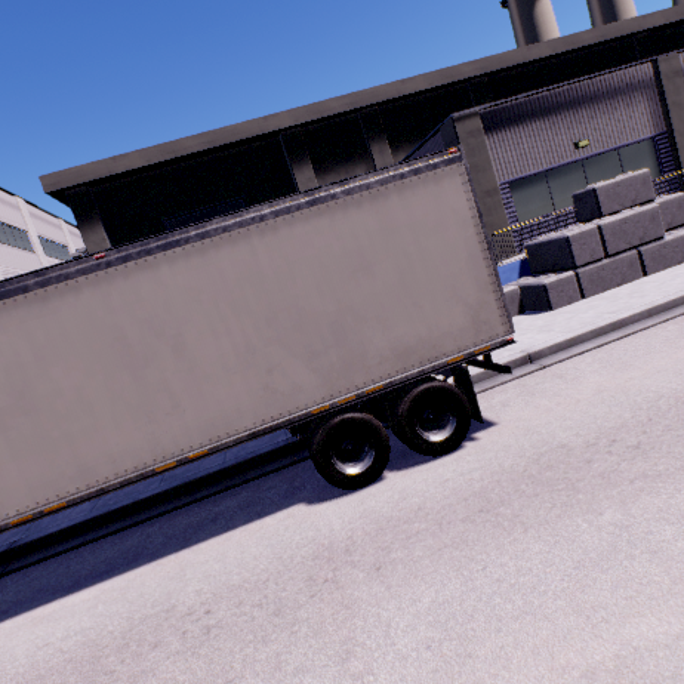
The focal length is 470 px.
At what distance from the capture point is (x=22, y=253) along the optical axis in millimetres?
30348

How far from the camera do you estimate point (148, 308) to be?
228 inches

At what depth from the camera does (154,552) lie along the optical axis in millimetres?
6617

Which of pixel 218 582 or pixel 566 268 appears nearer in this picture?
pixel 218 582

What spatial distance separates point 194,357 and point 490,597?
4141 mm

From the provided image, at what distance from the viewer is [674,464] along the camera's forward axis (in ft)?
16.4

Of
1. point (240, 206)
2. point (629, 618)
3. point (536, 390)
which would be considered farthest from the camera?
point (240, 206)

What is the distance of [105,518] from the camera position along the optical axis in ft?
26.5

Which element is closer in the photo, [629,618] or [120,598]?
[629,618]

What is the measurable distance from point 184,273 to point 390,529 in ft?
12.9

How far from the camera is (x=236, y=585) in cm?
522

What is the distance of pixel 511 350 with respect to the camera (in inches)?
403

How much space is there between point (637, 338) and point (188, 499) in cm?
881

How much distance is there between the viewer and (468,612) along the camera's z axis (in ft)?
12.7

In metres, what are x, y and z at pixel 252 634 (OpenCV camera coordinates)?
(-0.84, 2.70, 4.37)

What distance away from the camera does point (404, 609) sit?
4114 mm

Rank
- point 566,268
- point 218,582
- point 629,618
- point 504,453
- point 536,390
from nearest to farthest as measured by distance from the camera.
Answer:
point 629,618, point 218,582, point 504,453, point 536,390, point 566,268

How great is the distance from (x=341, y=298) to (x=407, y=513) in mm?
2793

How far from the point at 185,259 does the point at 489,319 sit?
420 centimetres

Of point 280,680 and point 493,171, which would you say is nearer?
point 280,680

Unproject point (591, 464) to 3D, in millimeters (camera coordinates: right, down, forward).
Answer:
(2793, 1372, 5461)

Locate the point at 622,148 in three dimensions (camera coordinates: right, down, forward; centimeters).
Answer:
(1001, -694, 1733)

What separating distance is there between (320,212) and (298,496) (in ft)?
13.4
